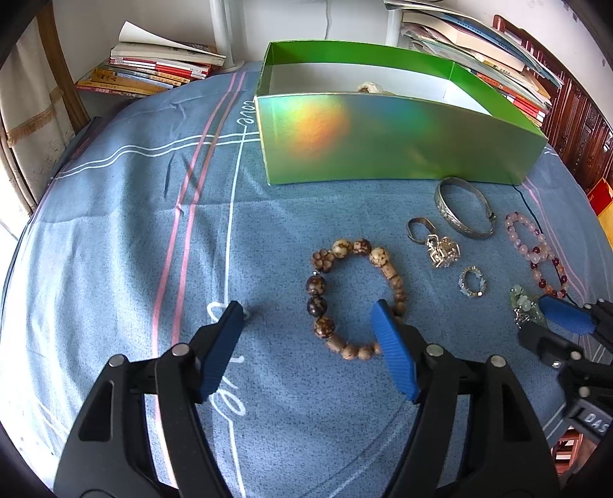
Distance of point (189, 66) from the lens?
29.0 cm
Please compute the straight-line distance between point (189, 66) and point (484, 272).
49.6 cm
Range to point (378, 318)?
10.7 cm
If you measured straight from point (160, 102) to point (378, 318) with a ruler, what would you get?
42.7 cm
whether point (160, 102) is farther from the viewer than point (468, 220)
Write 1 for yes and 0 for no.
1
